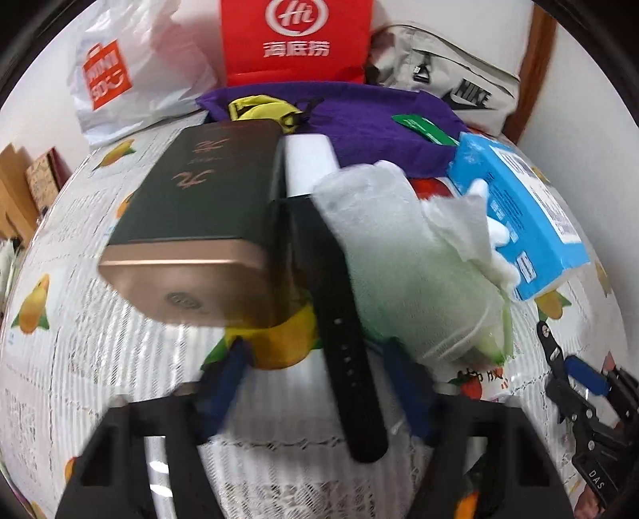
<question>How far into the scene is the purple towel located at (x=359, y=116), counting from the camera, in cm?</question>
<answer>27.8</answer>
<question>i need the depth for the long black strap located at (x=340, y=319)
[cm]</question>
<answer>9.9</answer>
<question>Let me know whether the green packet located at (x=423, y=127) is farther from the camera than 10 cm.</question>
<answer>Yes.</answer>
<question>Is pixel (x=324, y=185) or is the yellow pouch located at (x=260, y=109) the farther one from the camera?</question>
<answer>yellow pouch located at (x=260, y=109)</answer>
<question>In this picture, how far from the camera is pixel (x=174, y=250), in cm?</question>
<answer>7.8</answer>
